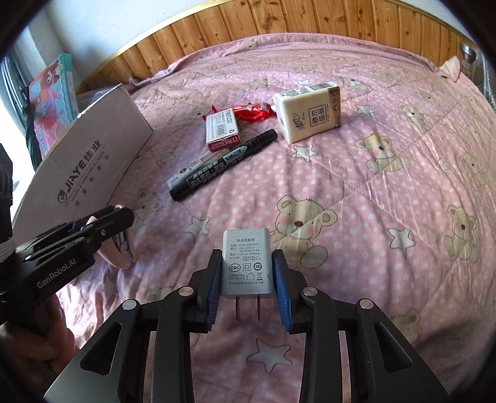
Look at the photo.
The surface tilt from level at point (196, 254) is 0°.
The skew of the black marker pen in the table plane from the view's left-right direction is 30°.
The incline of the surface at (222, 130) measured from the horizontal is 1°.
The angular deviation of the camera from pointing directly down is 36°.
